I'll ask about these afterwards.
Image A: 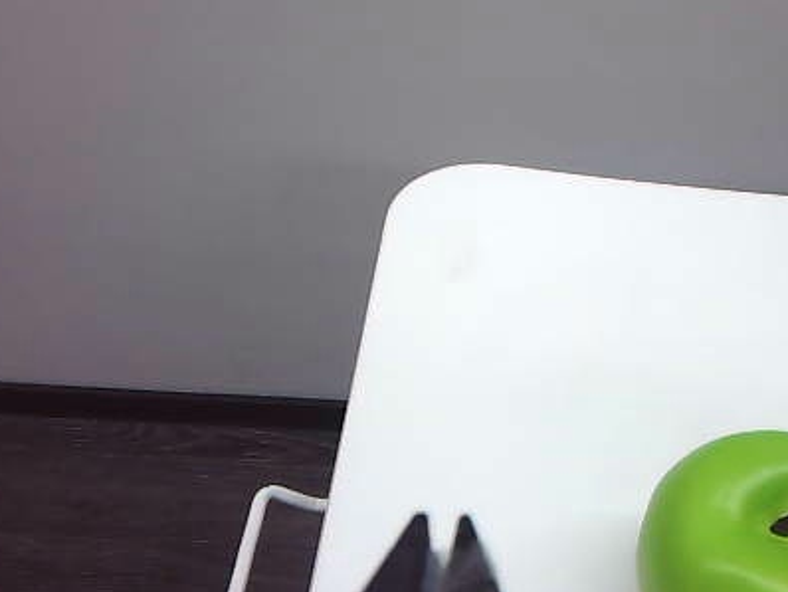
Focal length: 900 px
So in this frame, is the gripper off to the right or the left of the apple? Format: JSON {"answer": "left"}
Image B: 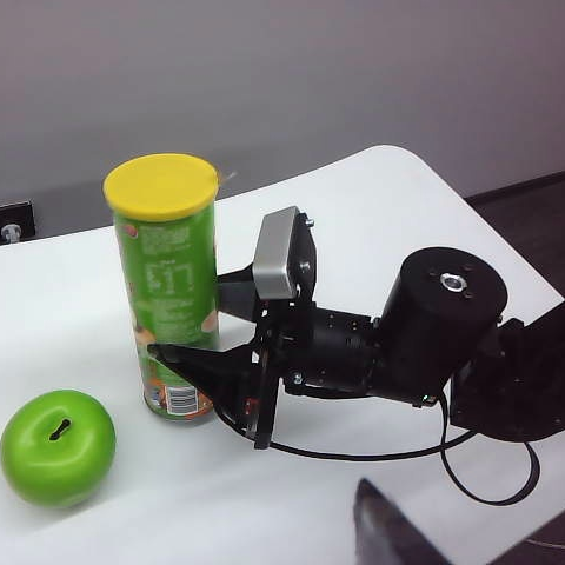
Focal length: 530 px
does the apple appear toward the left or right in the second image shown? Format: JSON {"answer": "left"}
